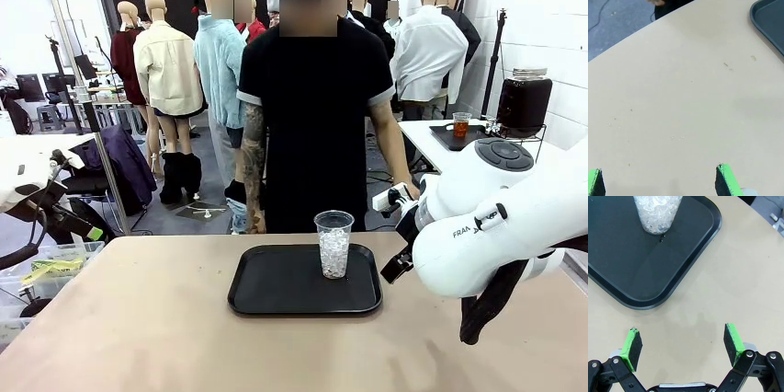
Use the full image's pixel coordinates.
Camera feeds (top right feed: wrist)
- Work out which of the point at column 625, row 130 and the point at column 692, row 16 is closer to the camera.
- The point at column 625, row 130.
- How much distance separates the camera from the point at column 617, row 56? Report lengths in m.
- 0.403 metres.
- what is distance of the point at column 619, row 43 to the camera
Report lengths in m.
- 0.413 metres.
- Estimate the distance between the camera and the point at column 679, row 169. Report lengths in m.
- 0.325 metres.
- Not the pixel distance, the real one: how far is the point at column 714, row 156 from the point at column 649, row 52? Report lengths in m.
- 0.230 metres.
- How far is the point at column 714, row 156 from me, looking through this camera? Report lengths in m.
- 0.330 metres.
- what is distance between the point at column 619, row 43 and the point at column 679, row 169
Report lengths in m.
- 0.278 metres.
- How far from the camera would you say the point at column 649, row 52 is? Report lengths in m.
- 0.401 metres.
